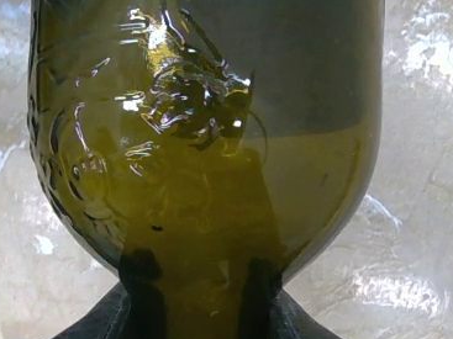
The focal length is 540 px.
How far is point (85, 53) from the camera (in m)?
0.098
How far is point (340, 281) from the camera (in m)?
0.237
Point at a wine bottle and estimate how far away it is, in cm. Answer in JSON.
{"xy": [205, 67], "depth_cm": 9.2}
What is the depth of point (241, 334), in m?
0.108
